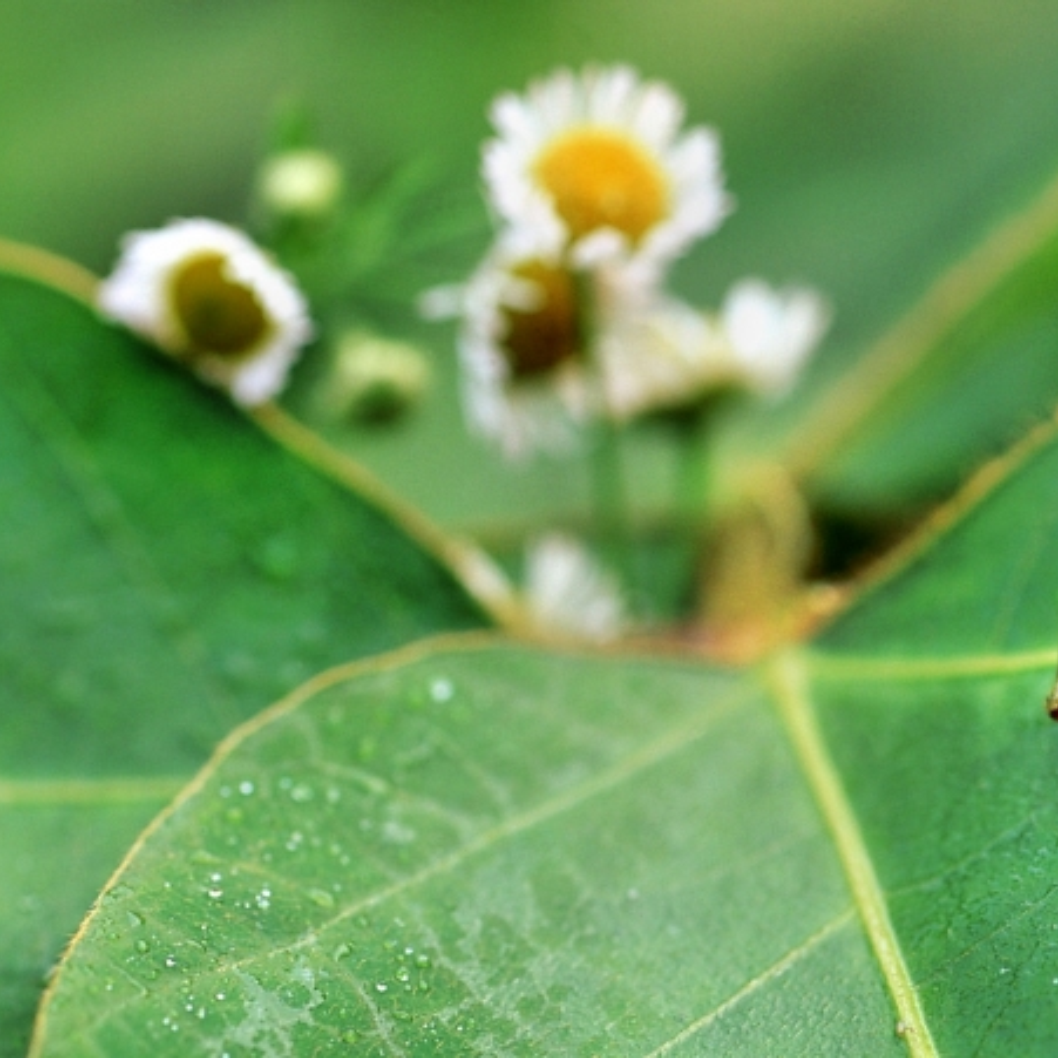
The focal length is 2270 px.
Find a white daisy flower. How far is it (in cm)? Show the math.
Pixel: (606, 167)
Opposite edges: (491, 118), (723, 214)
Apparent size = sqrt((723 - 491)**2 + (214 - 118)**2) = 251 px
Physical size ~ 1.8 cm
Depth = focal length * physical size / apparent size = 2270 * 1.8 / 251 = 16.3 cm
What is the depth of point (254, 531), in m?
0.157
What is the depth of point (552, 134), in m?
0.166
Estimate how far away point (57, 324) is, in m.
0.155
